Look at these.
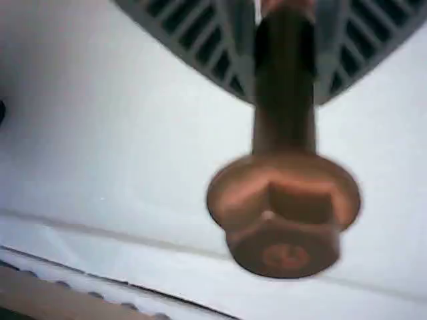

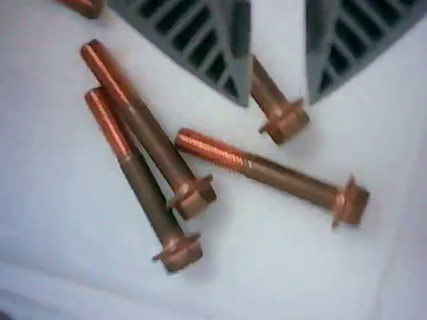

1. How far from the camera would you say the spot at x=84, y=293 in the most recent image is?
21.7 cm
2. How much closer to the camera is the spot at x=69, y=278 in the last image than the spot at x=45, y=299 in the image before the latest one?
3.9 cm
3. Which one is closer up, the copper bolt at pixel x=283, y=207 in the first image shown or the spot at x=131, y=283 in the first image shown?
the copper bolt at pixel x=283, y=207 in the first image shown
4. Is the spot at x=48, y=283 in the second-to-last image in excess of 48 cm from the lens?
no
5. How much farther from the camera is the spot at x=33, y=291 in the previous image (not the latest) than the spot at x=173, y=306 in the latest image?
3.6 cm
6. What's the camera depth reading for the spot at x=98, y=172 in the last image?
23.2 cm
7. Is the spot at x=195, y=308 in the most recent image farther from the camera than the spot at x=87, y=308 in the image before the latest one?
no
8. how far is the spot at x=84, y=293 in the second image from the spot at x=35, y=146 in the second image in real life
11.6 cm
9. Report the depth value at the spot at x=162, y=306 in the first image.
27.1 cm
